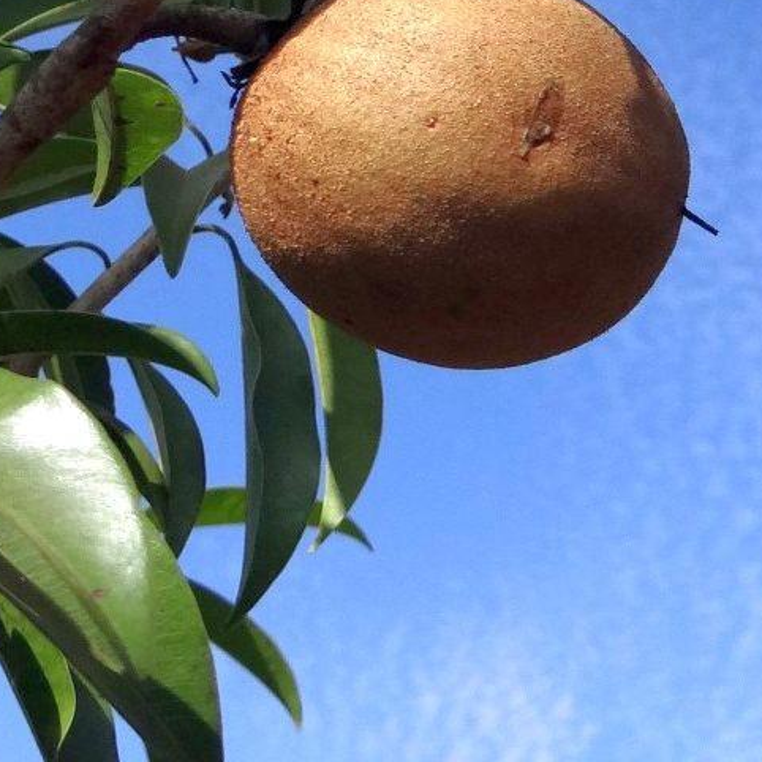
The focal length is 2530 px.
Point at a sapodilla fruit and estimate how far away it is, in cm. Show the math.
Pixel: (462, 165)
Edge pixels: (237, 114), (680, 218)
Span in the image = sqrt((680 - 237)^2 + (218 - 114)^2) = 455 px
Physical span ≈ 8.1 cm
Depth = focal length * physical span / span in the image = 2530 * 8.1 / 455 = 45.0 cm
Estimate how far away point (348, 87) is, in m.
0.450
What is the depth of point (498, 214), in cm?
43.7
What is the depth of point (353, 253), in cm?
44.8
